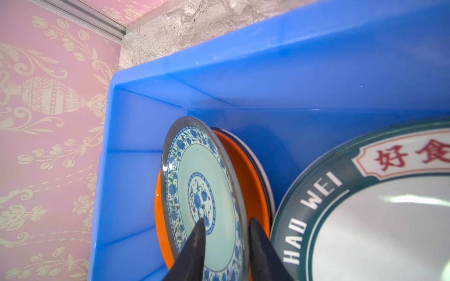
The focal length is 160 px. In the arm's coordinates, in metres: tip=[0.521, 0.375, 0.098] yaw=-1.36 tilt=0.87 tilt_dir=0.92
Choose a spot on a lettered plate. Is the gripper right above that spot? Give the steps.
Lettered plate: pixel (361, 224)
Where the gripper would land: (252, 212)
Gap right in the image ≈ 0.065 m
Gap up in the image ≈ -0.001 m
Image right, in the arm's axes = (cos(yaw), sin(yaw)) = (cos(-1.36), sin(-1.36)) = (0.209, -0.978)
Image up, in the arm's axes = (-sin(yaw), cos(yaw)) = (0.978, 0.209)
Move = gap right × image right + gap up × image up = 0.065 × (0.209, -0.978) + (-0.001) × (0.978, 0.209) = (0.013, -0.064) m
Goal = tip + move = (0.521, 0.375) + (0.013, -0.064) = (0.534, 0.311) m
Distance to move = √(0.013² + (-0.064)²) = 0.065 m
Lined up (within 0.02 m)? 0.065 ≥ 0.02, so no
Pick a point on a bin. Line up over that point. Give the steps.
Bin: pixel (339, 69)
Where the gripper would land: (252, 212)
Gap right in the image ≈ 0.062 m
Gap up in the image ≈ 0.072 m
Image right, in the arm's axes = (cos(yaw), sin(yaw)) = (cos(-1.36), sin(-1.36)) = (0.209, -0.978)
Image up, in the arm's axes = (-sin(yaw), cos(yaw)) = (0.978, 0.209)
Move = gap right × image right + gap up × image up = 0.062 × (0.209, -0.978) + 0.072 × (0.978, 0.209) = (0.083, -0.046) m
Goal = tip + move = (0.521, 0.375) + (0.083, -0.046) = (0.604, 0.329) m
Distance to move = √(0.083² + (-0.046)²) = 0.095 m
Lined up before the move (within 0.02 m)? 0.095 ≥ 0.02, so no
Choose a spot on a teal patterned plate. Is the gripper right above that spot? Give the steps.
Teal patterned plate: pixel (200, 189)
Where the gripper would land: (252, 212)
Gap right in the image ≈ -0.052 m
Gap up in the image ≈ 0.011 m
Image right, in the arm's axes = (cos(yaw), sin(yaw)) = (cos(-1.36), sin(-1.36)) = (0.209, -0.978)
Image up, in the arm's axes = (-sin(yaw), cos(yaw)) = (0.978, 0.209)
Move = gap right × image right + gap up × image up = -0.052 × (0.209, -0.978) + 0.011 × (0.978, 0.209) = (0.000, 0.053) m
Goal = tip + move = (0.521, 0.375) + (0.000, 0.053) = (0.521, 0.428) m
Distance to move = √(0.000² + 0.053²) = 0.053 m
Lined up (within 0.02 m)? 0.053 ≥ 0.02, so no
